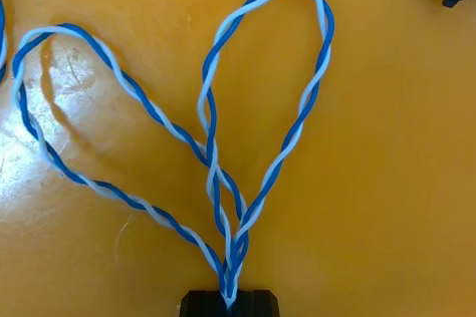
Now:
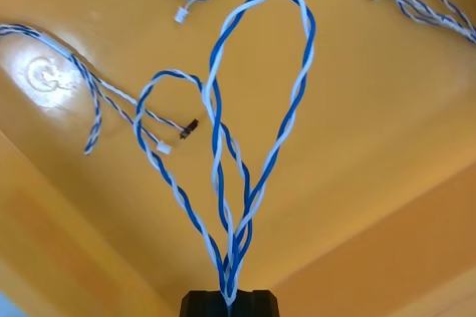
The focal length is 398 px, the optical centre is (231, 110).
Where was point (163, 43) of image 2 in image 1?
out of view
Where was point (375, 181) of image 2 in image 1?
out of view
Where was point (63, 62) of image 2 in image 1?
out of view
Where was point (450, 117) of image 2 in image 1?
out of view
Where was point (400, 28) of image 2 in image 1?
out of view
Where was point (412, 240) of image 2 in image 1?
out of view
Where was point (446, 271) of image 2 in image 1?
out of view
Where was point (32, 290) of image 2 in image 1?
out of view
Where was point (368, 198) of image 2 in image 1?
out of view
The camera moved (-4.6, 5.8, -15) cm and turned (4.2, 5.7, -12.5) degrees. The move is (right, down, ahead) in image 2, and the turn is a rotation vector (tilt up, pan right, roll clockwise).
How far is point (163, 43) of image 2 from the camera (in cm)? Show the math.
Match in image 1: out of view, so can't triangulate
Depth ≈ 23.2 cm
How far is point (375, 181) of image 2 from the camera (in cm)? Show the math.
Match in image 1: out of view, so can't triangulate
Depth ≈ 26.2 cm
